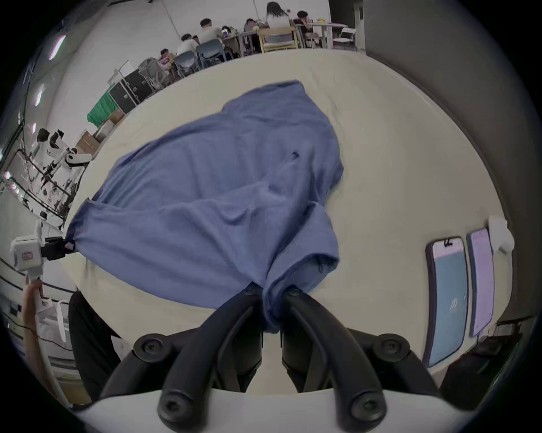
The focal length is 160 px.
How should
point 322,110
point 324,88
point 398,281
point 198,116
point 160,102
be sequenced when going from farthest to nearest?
point 160,102
point 198,116
point 324,88
point 322,110
point 398,281

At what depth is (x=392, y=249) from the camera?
14.5 cm

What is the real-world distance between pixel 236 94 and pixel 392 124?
40.9cm

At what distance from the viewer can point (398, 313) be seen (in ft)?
0.404

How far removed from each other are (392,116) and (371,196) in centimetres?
24.2

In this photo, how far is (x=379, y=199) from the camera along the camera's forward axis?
172mm

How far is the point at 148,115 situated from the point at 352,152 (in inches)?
36.20

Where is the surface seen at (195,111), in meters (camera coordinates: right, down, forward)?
(-0.225, -0.315, 0.380)

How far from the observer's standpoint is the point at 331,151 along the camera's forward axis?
0.693 ft

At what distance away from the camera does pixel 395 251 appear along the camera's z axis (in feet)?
0.470

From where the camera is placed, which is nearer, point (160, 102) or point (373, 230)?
point (373, 230)

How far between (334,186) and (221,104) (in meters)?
0.384

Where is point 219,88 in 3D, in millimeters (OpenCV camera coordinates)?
(-186, -464, 440)

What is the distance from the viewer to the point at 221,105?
1.168 feet

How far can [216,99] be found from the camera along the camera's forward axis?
1.260 ft

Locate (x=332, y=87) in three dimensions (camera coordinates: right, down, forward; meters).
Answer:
(0.163, -0.338, 0.311)

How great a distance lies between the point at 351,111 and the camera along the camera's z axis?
0.254 m

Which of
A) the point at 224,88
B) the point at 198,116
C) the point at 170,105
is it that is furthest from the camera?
the point at 170,105

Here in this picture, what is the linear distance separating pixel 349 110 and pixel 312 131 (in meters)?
0.124

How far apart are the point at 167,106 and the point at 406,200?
2.822 feet

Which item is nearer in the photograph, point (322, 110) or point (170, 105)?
point (322, 110)

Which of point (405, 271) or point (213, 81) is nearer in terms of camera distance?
point (405, 271)

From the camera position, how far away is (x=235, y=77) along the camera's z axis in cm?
47.7
